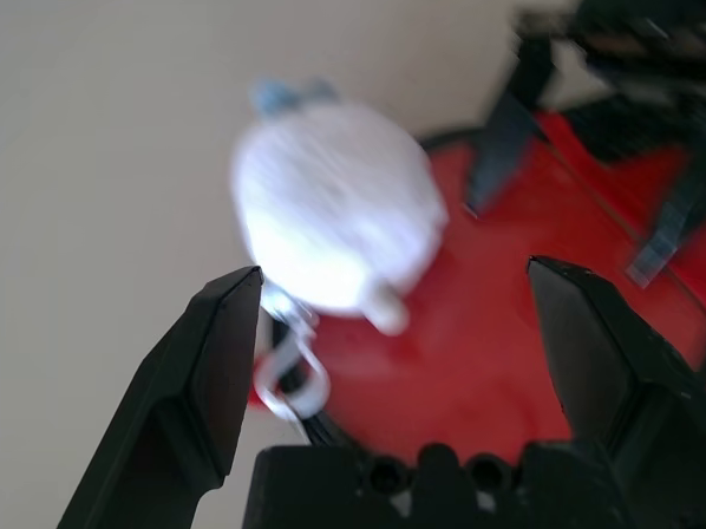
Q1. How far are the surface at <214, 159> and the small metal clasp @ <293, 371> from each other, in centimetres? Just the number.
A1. 17.0

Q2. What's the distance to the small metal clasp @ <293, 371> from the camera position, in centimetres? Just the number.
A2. 20.4

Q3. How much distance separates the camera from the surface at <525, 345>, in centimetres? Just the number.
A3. 18.5

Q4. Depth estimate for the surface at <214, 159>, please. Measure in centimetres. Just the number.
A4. 30.9

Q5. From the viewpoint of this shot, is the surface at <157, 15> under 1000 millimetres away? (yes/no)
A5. Yes

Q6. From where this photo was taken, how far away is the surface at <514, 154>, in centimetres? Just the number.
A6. 21.1

